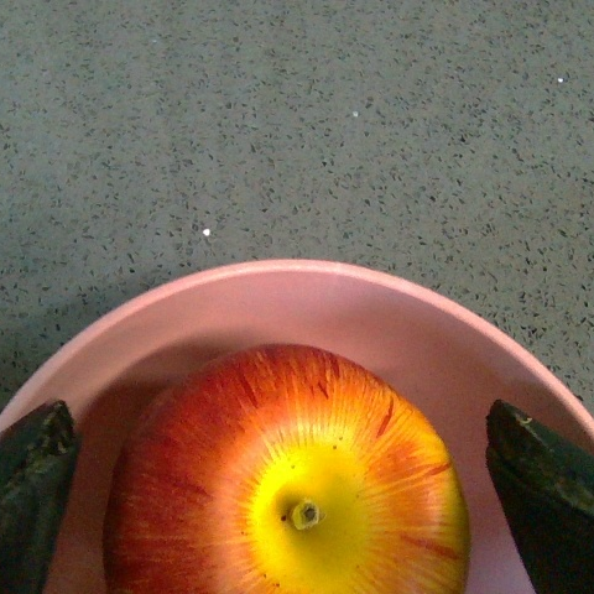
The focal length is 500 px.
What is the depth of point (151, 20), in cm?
22.8
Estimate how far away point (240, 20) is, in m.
0.232
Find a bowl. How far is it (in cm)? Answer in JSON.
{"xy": [327, 303], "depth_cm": 11.6}
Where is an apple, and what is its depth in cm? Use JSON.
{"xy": [287, 478], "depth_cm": 8.5}
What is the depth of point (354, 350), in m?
0.124
